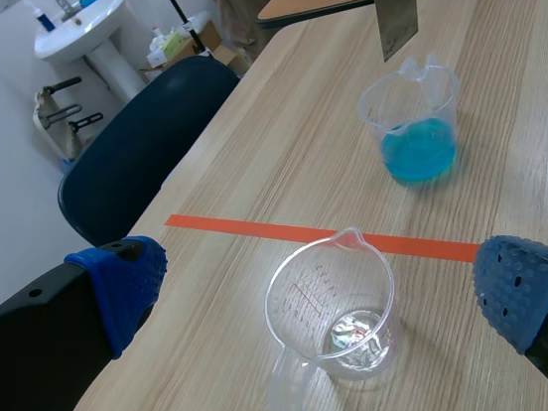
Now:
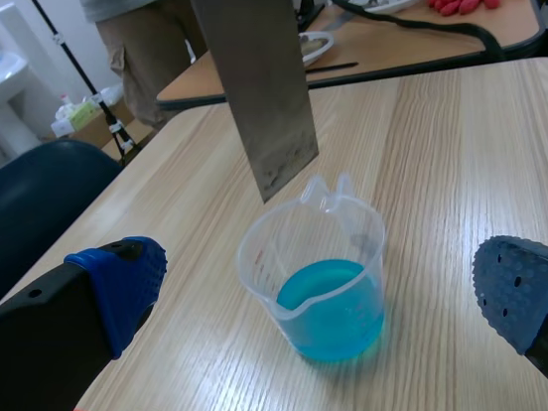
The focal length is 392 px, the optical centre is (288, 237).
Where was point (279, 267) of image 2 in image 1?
[382, 122]
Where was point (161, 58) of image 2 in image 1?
out of view
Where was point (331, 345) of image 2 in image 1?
[418, 164]
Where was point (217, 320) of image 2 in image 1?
[335, 167]
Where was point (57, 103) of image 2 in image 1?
[150, 35]
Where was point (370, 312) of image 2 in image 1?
[446, 139]
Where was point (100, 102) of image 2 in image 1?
[191, 30]
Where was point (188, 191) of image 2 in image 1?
[300, 88]
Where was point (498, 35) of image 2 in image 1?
out of view
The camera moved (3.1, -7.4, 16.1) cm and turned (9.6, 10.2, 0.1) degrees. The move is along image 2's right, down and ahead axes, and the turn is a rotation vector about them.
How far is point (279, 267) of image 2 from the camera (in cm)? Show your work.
Same point in image 1: (382, 122)
Lens distortion: small
Without the rotation = (382, 122) rotated by (-9.6, -10.2, -0.1) degrees = (308, 193)
Disparity in y = 193 - 267 = -74 px
Pixels from centre = 193 - 237 = -44 px
Depth = (focal length * move down - pixels from centre * move ahead) / disparity = (392 * (-7.4) - (-44) * 16.1) / (-74) = (-2900.8 - (-708.4)) / (-74) = -2192.4 / (-74) = 29.6 cm
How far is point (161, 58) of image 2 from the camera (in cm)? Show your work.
Same point in image 1: out of view, so can't triangulate
Estimated depth ~ 105.6 cm
